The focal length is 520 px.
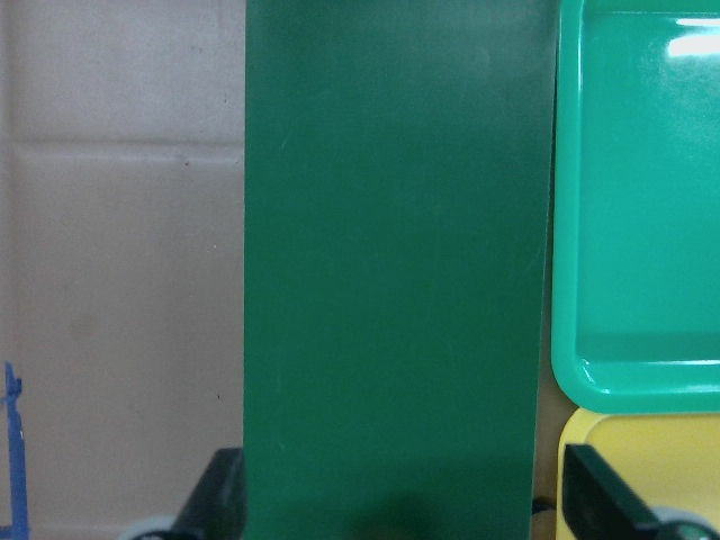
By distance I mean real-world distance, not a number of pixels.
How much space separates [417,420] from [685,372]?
18.1cm

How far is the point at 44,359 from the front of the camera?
32.8cm

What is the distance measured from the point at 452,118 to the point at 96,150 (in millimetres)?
218

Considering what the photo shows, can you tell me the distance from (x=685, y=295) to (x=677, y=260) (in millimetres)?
23

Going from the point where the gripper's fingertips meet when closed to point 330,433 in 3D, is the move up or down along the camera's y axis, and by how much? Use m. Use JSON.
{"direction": "down", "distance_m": 0.024}

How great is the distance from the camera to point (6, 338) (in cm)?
32.7

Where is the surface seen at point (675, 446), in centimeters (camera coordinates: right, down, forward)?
(20.2, 11.7, 33.8)

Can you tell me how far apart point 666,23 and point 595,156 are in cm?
9.1

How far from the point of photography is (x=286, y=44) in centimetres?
24.3

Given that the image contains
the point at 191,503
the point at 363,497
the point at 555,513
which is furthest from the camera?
the point at 555,513

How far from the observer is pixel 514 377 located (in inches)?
10.31

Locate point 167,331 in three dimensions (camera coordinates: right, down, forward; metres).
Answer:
(-0.126, 0.041, 0.328)

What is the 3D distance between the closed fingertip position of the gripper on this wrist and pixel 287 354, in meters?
0.111

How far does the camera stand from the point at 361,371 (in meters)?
0.260

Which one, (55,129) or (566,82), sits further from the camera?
(55,129)

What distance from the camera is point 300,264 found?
25.4 centimetres

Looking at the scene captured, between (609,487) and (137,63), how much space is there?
1.066 feet

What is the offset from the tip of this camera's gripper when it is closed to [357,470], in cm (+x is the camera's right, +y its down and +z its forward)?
(-1.6, 4.4, 10.5)

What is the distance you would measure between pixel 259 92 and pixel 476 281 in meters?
0.138

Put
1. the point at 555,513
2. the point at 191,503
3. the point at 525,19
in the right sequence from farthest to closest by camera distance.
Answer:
1. the point at 555,513
2. the point at 525,19
3. the point at 191,503

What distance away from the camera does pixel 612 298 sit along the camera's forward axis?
328mm

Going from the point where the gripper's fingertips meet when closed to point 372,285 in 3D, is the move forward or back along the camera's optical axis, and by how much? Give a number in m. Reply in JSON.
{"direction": "forward", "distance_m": 0.096}

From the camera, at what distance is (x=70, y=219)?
321 mm

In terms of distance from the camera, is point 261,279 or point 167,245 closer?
point 261,279

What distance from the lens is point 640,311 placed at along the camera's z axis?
12.95 inches

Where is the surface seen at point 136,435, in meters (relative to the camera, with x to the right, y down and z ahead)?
(-0.148, 0.109, 0.334)

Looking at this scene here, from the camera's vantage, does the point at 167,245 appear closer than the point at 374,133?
No
